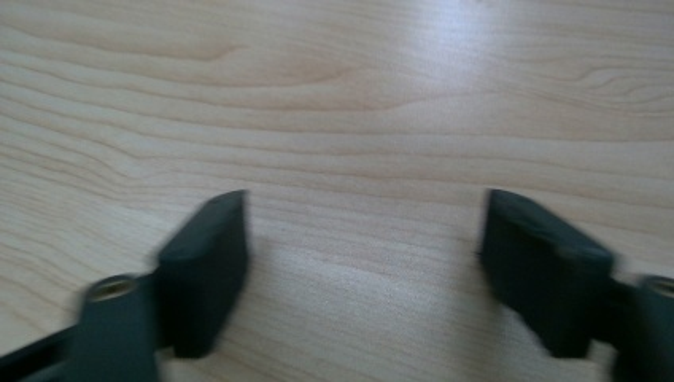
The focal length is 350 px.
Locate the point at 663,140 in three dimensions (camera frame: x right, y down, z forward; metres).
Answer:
(0.121, -0.018, 0.126)

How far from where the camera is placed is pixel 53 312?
0.10 m

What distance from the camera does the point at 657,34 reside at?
0.16 metres

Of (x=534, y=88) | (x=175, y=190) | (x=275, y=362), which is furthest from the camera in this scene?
(x=534, y=88)

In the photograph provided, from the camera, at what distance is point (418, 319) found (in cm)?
9.6

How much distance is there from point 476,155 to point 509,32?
0.245ft

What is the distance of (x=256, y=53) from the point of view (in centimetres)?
15.2

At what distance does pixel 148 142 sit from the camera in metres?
0.13

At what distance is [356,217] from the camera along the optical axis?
0.11 meters

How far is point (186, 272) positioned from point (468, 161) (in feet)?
0.32

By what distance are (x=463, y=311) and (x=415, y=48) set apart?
111 millimetres

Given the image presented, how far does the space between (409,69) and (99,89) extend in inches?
5.08

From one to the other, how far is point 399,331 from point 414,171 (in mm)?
53

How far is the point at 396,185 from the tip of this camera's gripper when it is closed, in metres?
0.01

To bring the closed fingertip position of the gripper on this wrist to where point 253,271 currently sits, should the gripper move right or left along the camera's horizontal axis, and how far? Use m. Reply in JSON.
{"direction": "left", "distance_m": 0.034}

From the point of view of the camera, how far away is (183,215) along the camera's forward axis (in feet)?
0.37

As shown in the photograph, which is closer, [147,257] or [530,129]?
[147,257]

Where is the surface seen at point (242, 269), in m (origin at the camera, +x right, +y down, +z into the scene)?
(-0.026, 0.022, 0.095)

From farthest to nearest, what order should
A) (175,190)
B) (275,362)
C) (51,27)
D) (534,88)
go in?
(51,27) → (534,88) → (175,190) → (275,362)

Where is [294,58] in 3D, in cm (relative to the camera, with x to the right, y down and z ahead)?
(-1.8, -5.8, 15.0)

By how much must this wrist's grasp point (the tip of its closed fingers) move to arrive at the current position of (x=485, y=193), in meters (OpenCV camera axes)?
(0.041, -0.006, 0.004)

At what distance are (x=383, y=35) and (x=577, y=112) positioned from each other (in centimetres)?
8.6

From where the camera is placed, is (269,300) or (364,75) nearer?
(269,300)

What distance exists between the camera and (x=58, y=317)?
0.318ft

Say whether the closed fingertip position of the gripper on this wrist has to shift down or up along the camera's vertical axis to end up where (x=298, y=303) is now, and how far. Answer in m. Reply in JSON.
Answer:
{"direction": "down", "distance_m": 0.026}

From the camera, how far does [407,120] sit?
0.434 feet

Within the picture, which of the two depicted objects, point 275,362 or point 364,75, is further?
point 364,75
